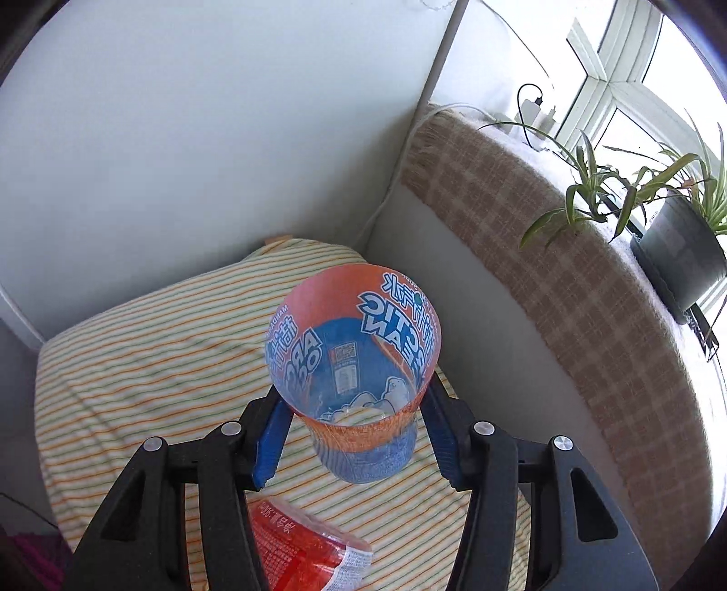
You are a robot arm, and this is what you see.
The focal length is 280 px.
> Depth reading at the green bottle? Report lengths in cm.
no green bottle visible
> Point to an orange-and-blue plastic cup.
x=355, y=355
